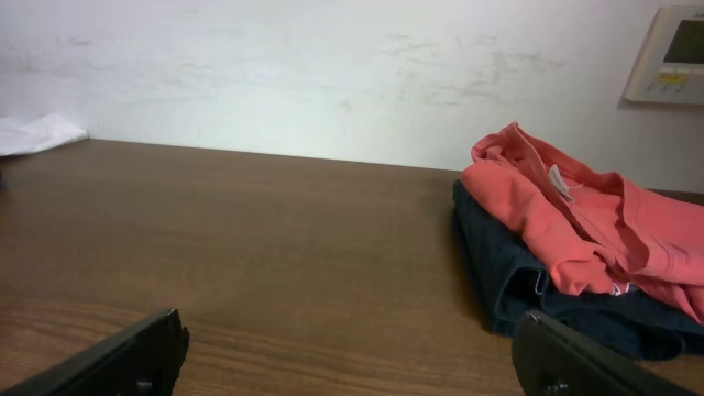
sensor-to-red garment at 572,215 distance ... 33 centimetres
the spot at 450,369 ↔ the red garment at 572,215 distance ... 18 centimetres
depth reading for the wall panel at 671,50 ... 49 centimetres
camera range to the spot at 300,42 ... 55 centimetres
measured depth of the spot at 645,67 ... 51 centimetres
the spot at 576,57 or the spot at 21,108 nearer camera ... the spot at 576,57
the spot at 450,369 depth from viewpoint ... 28 centimetres
distance from the wall panel at 671,50 to the spot at 307,312 ... 60 centimetres
